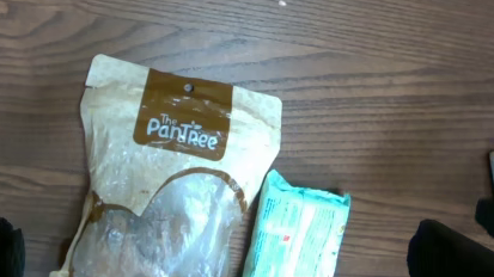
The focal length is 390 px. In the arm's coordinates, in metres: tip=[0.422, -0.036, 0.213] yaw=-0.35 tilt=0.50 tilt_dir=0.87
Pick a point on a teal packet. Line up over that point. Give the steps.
Teal packet: at (302, 221)
Going straight down, the gripper lands at: (155, 154)
Gap right in the image ≈ 0.115 m
Gap up in the image ≈ -0.055 m
Image right, in the arm's axes = (cos(yaw), sin(yaw)) = (cos(-0.35), sin(-0.35)) = (0.939, -0.343)
Image up, in the arm's axes = (-sin(yaw), cos(yaw)) = (0.343, 0.939)
Move = gap right × image right + gap up × image up = 0.115 × (0.939, -0.343) + (-0.055) × (0.343, 0.939) = (0.089, -0.091) m
Goal = tip + move = (0.422, -0.036) + (0.089, -0.091) = (0.511, -0.127) m
Length of the move = √(0.089² + (-0.091)²) = 0.127 m
Lined up already (within 0.02 m)? 0.127 ≥ 0.02, so no
